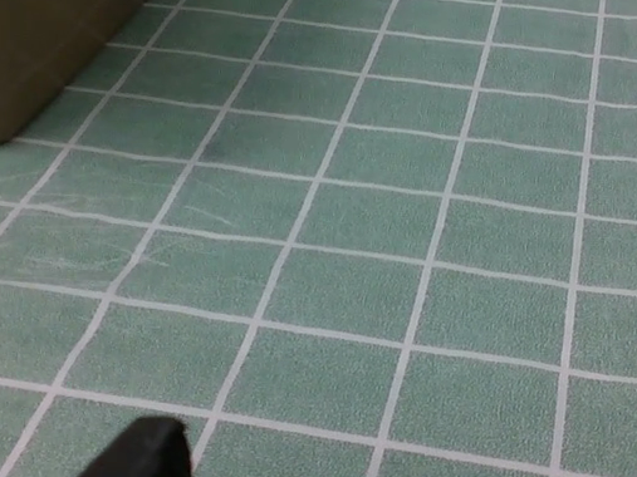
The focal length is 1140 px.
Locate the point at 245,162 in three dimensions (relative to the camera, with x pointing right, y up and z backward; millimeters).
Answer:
(-27, 29, -427)

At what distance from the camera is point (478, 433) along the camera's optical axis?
319 mm

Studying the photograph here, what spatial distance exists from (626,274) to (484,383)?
7.3cm

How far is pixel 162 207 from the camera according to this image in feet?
1.328

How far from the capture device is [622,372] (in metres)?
0.336

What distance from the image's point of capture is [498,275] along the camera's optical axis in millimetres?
373

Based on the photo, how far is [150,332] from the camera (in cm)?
35.5

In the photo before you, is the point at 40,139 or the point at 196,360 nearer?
the point at 196,360

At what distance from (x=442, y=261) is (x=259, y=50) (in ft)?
0.524

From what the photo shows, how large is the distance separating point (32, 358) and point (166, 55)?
186 millimetres

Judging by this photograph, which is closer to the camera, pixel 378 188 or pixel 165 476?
pixel 165 476

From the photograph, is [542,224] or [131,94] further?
[131,94]

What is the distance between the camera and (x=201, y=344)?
0.350 m

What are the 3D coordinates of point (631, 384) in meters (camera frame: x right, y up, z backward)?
(0.092, -0.043, -0.332)

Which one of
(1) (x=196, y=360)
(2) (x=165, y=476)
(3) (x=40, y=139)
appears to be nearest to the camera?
(2) (x=165, y=476)

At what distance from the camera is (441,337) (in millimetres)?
350

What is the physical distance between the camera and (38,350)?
35.0 centimetres

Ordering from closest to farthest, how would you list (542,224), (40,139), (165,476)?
(165,476), (542,224), (40,139)

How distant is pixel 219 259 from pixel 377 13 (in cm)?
18.8

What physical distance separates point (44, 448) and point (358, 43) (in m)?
0.248

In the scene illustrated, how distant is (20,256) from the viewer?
385 millimetres

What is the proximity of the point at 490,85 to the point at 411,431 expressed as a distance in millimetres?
196

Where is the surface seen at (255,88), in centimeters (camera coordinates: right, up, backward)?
(-2.6, 6.2, -47.0)
